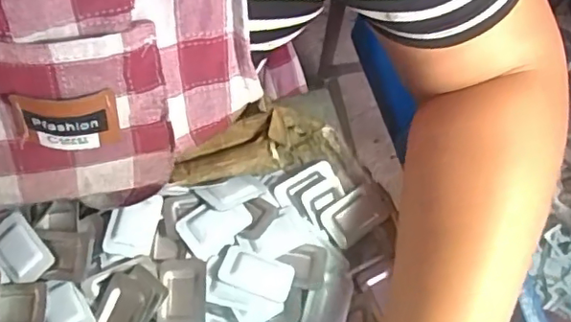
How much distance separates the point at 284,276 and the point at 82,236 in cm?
11.6

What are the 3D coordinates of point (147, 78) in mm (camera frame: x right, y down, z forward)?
(-63, -38, 254)

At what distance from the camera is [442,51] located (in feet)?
0.929

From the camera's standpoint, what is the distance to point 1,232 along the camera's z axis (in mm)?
319

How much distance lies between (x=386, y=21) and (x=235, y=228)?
5.76 inches

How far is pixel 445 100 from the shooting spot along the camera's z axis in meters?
0.302

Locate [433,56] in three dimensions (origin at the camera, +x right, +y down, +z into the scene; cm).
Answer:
(7.6, -5.4, 28.9)

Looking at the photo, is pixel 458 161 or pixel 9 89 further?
pixel 458 161

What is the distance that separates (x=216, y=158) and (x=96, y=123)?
0.319 ft

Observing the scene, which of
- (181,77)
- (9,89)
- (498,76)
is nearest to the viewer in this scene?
(9,89)

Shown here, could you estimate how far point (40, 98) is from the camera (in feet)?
0.770

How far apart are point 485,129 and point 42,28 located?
0.695 feet

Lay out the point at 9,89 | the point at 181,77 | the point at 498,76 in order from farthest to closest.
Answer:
the point at 498,76
the point at 181,77
the point at 9,89

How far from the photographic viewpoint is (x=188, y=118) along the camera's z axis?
0.943 feet

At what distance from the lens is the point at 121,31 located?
0.232 m

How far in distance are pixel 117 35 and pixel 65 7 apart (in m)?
0.022

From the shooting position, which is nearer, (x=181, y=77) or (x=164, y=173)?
(x=181, y=77)

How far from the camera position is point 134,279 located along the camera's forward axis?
309 millimetres

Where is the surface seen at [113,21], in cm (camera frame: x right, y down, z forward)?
(-7.0, -5.7, 22.9)

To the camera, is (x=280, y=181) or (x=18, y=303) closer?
(x=18, y=303)

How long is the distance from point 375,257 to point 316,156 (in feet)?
0.241

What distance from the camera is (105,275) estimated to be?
311mm

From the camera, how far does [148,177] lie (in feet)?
0.986
